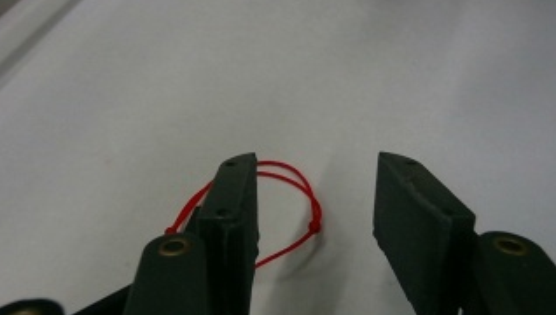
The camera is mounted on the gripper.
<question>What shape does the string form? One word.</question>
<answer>Loop</answer>
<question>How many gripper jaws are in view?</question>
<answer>There are two gripper jaws in view.</answer>
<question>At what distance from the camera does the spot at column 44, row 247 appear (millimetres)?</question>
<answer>147</answer>
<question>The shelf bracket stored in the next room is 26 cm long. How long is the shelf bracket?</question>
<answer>The shelf bracket is 26 cm long.</answer>
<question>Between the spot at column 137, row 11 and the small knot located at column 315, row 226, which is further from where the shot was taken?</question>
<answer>spot at column 137, row 11</answer>
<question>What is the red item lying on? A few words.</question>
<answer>On a white surface</answer>
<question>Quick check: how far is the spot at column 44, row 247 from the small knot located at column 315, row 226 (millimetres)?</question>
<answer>104</answer>
